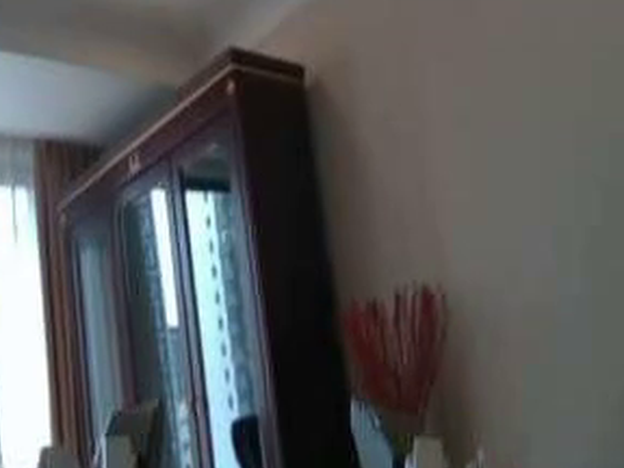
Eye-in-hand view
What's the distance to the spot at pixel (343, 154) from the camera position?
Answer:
around 9.8 feet
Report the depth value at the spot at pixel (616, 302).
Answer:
around 7.3 feet
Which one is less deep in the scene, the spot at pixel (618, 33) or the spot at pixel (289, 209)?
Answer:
the spot at pixel (618, 33)
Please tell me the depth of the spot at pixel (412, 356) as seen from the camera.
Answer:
around 8.6 feet
